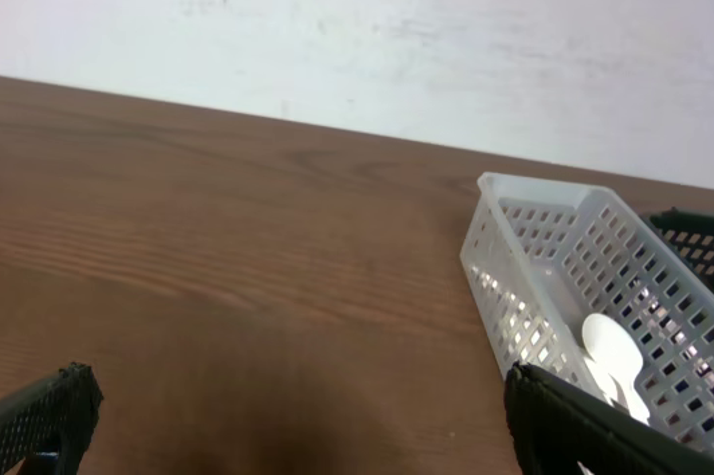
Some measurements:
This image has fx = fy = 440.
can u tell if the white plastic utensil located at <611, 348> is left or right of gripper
right
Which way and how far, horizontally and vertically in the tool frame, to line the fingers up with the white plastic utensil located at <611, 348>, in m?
0.245 to the right; 0.155 down
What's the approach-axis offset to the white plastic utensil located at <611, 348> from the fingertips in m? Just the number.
0.192
